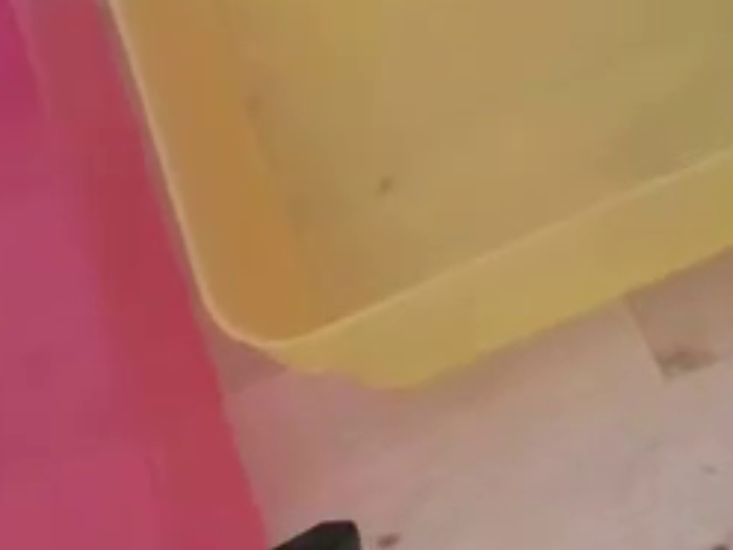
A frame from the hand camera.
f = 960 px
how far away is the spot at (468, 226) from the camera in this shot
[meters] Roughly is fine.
0.28 m
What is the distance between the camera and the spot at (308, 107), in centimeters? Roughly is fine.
31 cm
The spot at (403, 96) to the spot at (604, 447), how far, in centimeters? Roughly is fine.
12 cm
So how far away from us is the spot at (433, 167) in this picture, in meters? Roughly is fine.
0.29 m
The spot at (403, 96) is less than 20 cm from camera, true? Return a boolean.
false
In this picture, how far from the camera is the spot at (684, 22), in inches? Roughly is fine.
11 in
